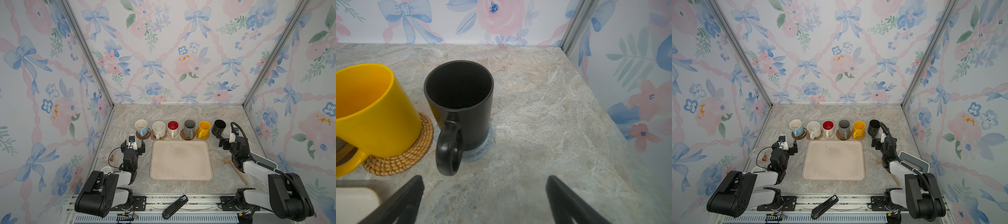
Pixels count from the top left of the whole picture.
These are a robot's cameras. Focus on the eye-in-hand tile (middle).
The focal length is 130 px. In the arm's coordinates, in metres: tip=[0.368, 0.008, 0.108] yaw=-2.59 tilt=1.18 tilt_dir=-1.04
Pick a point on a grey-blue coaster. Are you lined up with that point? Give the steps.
Grey-blue coaster: pixel (483, 147)
Where the gripper would land, going straight down: (481, 201)
Error right in the picture ≈ 0.004 m
Error up in the picture ≈ 0.067 m
Picture right, in the arm's axes = (cos(yaw), sin(yaw)) = (cos(-2.59), sin(-2.59)) = (-0.852, -0.524)
Picture up, in the arm's axes = (-sin(yaw), cos(yaw)) = (0.524, -0.852)
Move = error right * picture right + error up * picture up = 0.004 * (-0.852, -0.524) + 0.067 * (0.524, -0.852) = (0.032, -0.059) m
Target = tip + move = (0.368, 0.008) + (0.032, -0.059) = (0.400, -0.051) m
Length of the move = sqrt(0.032^2 + (-0.059)^2) = 0.067 m
Lined up (within 0.02 m)? 0.067 >= 0.02, so no
